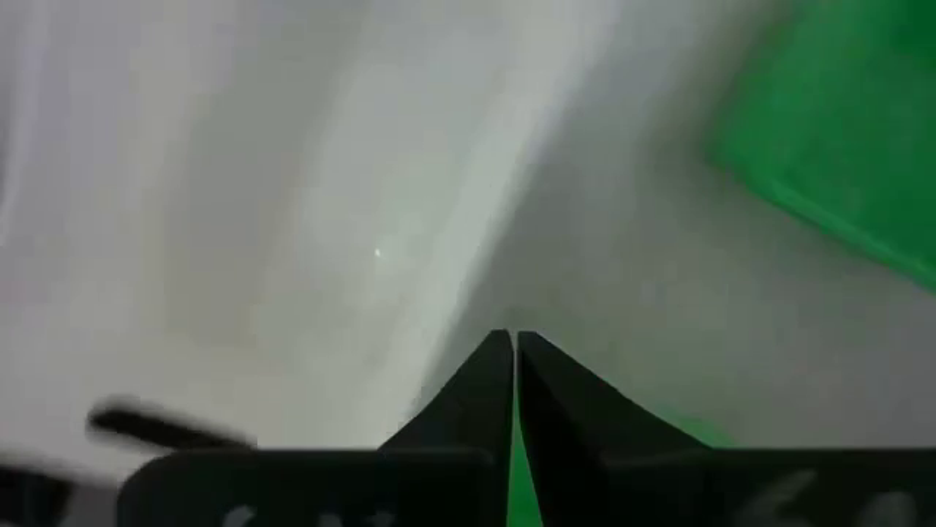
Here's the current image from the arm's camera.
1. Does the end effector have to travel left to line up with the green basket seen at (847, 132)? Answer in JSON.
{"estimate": false}
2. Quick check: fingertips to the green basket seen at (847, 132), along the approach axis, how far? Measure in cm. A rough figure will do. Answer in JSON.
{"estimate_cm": 12}
